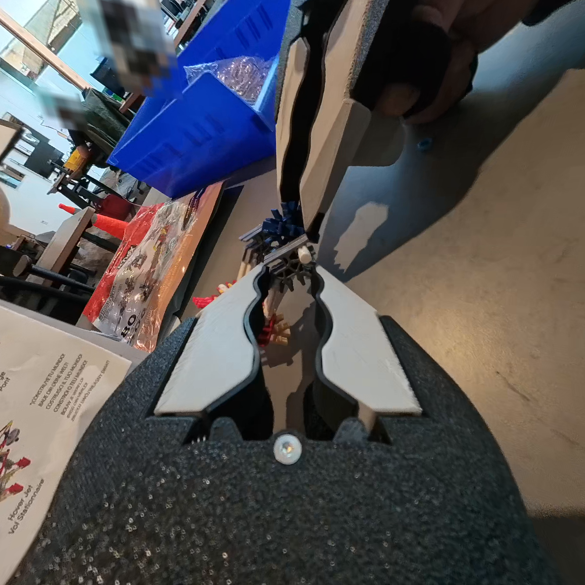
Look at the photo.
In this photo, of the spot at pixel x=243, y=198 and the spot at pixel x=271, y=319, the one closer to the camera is the spot at pixel x=271, y=319.
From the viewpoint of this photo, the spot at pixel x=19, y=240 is 2819 millimetres away.
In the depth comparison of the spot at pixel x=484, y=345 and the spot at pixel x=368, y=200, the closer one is the spot at pixel x=484, y=345.
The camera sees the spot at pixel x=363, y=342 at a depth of 82 millimetres.
